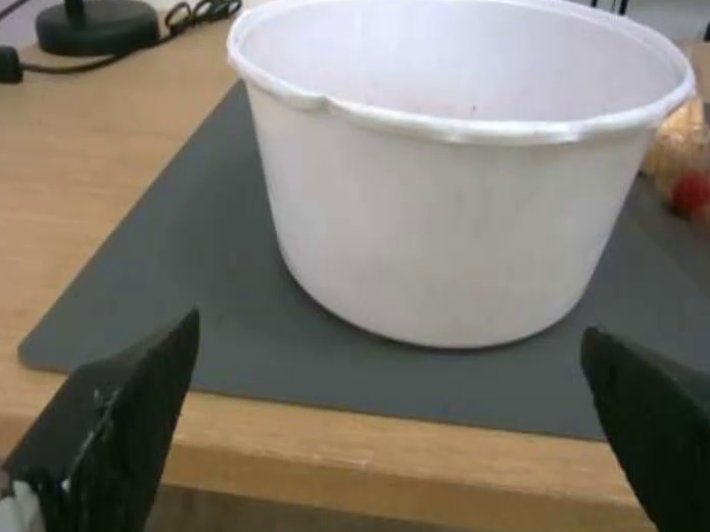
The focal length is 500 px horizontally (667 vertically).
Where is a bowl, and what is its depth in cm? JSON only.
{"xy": [453, 176], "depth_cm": 18.5}
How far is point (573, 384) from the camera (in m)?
0.23
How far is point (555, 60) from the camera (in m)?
0.31
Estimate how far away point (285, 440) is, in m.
0.21
